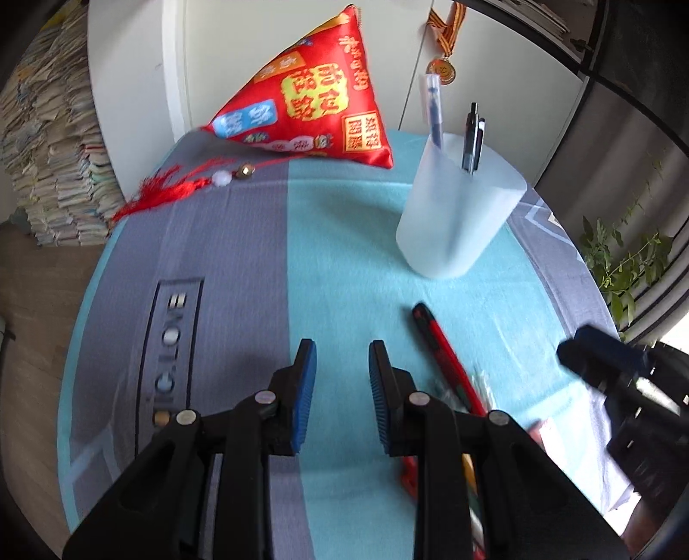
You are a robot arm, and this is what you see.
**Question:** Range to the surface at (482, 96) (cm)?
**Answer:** 47.6

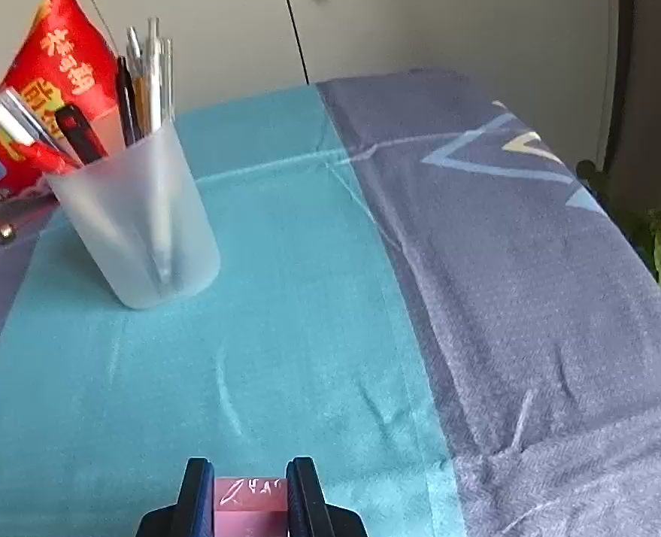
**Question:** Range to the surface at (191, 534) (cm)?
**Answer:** 7.6

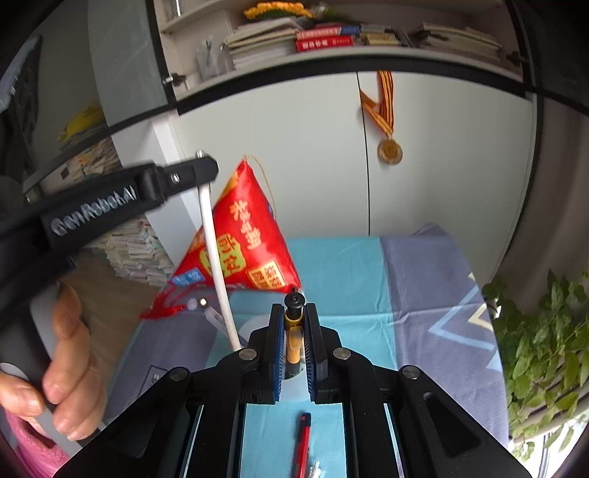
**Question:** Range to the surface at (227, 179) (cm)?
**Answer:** 63.1

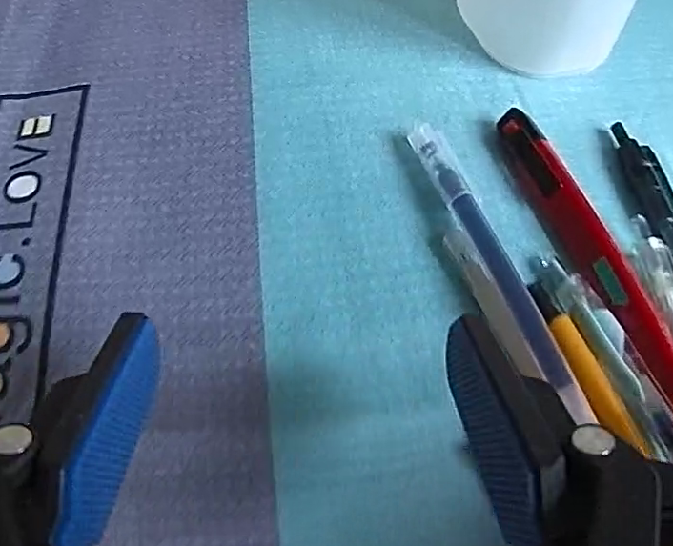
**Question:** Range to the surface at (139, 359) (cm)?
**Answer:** 11.1

